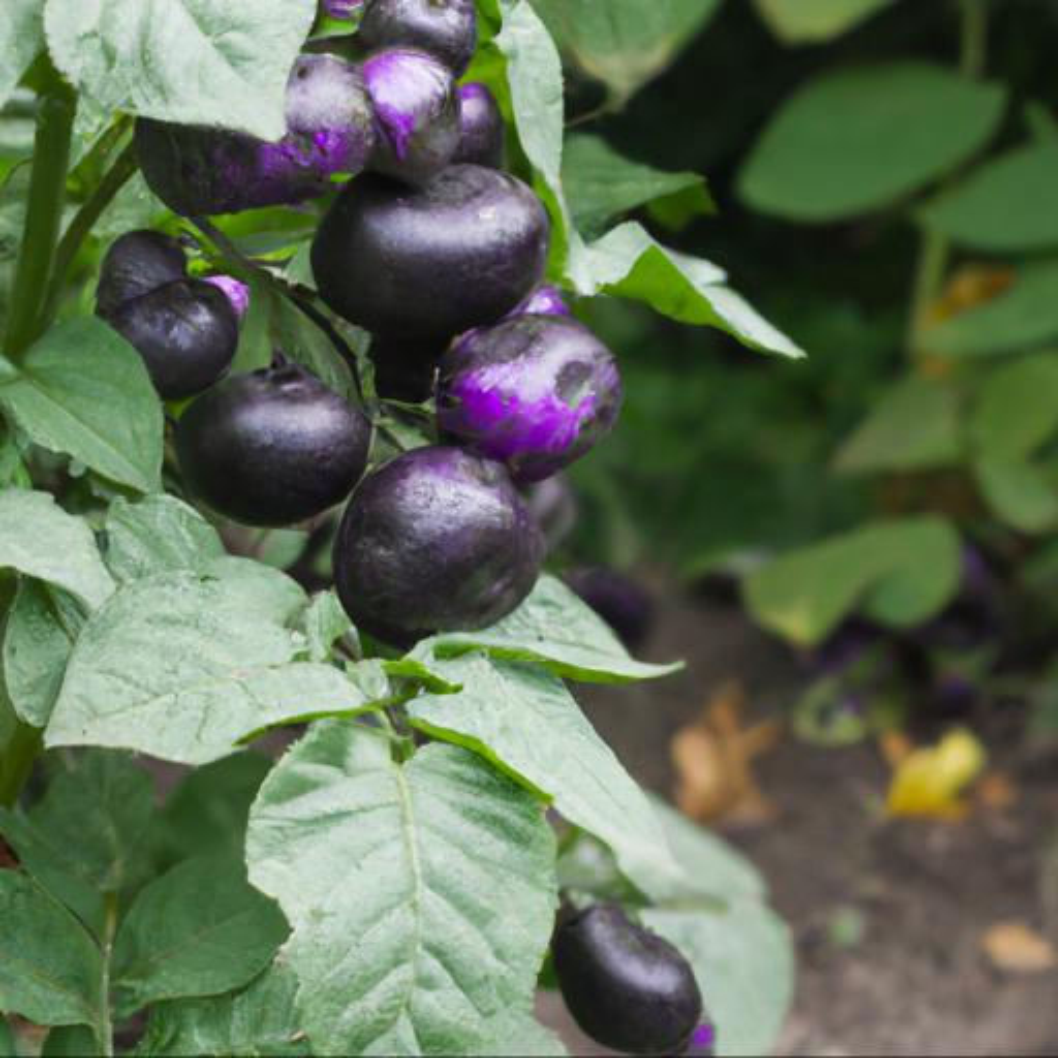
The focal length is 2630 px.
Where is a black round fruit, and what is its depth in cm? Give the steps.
Location: (430, 253)
Endpoints: (313, 269), (546, 234)
Apparent size = √((546 - 313)² + (269 - 234)²) = 236 px
Real size ≈ 5.8 cm
Depth = focal length · real size / apparent size = 2630 · 5.8 / 236 = 64.6 cm
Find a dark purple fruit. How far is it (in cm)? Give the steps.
Location: (261, 162)
Endpoints: (151, 187), (370, 110)
Apparent size = √((370 - 151)² + (187 - 110)²) = 232 px
Real size ≈ 5.6 cm
Depth = focal length · real size / apparent size = 2630 · 5.6 / 232 = 63.5 cm
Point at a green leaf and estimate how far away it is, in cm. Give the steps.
Location: (195, 666)
Endpoints: (63, 691), (335, 670)
Apparent size = √((335 - 63)² + (691 - 670)²) = 273 px
Real size ≈ 6.4 cm
Depth = focal length · real size / apparent size = 2630 · 6.4 / 273 = 61.7 cm
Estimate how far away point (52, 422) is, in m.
0.668
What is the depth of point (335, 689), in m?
0.614
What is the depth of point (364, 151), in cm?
63.4
